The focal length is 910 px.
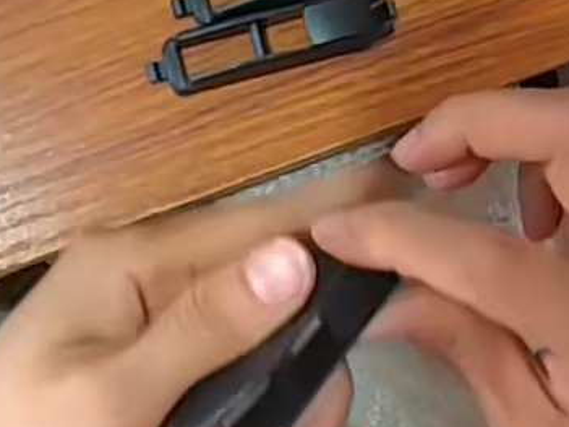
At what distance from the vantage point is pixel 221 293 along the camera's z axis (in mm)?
205

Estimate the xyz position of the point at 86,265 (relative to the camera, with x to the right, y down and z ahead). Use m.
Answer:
(-0.047, 0.012, 0.215)

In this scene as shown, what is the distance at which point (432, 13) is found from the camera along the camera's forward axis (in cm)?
29.4

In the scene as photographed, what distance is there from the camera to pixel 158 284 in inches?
8.67

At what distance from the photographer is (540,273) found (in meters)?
0.196

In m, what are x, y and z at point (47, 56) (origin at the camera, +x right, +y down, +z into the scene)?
(-0.074, -0.049, 0.275)

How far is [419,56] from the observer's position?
292 mm

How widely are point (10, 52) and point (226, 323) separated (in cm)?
12.3

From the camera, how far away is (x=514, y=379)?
222mm

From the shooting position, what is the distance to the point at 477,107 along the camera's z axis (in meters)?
0.210

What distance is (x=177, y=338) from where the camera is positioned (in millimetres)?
204

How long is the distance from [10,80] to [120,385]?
11.8cm

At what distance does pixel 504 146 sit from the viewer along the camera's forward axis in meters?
0.207

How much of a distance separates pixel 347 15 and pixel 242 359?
11.7 cm

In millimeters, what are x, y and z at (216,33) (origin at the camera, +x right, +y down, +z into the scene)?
(-21, -56, 274)
